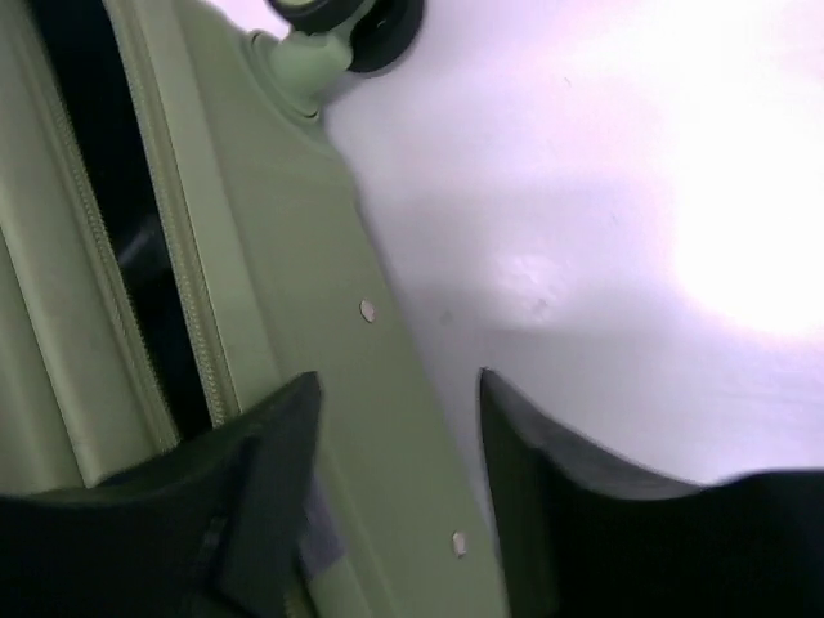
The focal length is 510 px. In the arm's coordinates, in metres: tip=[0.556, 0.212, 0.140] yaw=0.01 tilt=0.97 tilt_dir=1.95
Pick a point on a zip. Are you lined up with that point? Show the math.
Zip: pixel (213, 367)
Where the gripper would land, going straight down: (510, 351)
Gap right in the image ~ -0.026 m
Gap up in the image ~ 0.006 m, ignoring height (the point only appears below the landing spot because of the viewpoint)
Image right, in the arm's axes = (cos(yaw), sin(yaw)) = (cos(0.01), sin(0.01)) = (1.000, 0.010)
Image up, in the arm's axes = (-sin(yaw), cos(yaw)) = (-0.010, 1.000)
Move = gap right * image right + gap up * image up = -0.026 * (1.000, 0.010) + 0.006 * (-0.010, 1.000) = (-0.026, 0.006) m
Goal = tip + move = (0.556, 0.212) + (-0.026, 0.006) = (0.530, 0.218) m
Length of the move = sqrt((-0.026)**2 + 0.006**2) = 0.027 m
Lined up (within 0.02 m)? 0.027 >= 0.02, so no
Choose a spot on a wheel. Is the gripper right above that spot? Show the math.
Wheel: pixel (388, 31)
Where the gripper would land, going straight down: (510, 351)
Gap right in the image ~ -0.050 m
Gap up in the image ~ 0.157 m
Image right, in the arm's axes = (cos(yaw), sin(yaw)) = (cos(0.01), sin(0.01)) = (1.000, 0.010)
Image up, in the arm's axes = (-sin(yaw), cos(yaw)) = (-0.010, 1.000)
Move = gap right * image right + gap up * image up = -0.050 * (1.000, 0.010) + 0.157 * (-0.010, 1.000) = (-0.052, 0.157) m
Goal = tip + move = (0.556, 0.212) + (-0.052, 0.157) = (0.504, 0.369) m
Length of the move = sqrt((-0.052)**2 + 0.157**2) = 0.165 m
Lined up (within 0.02 m)? 0.165 >= 0.02, so no
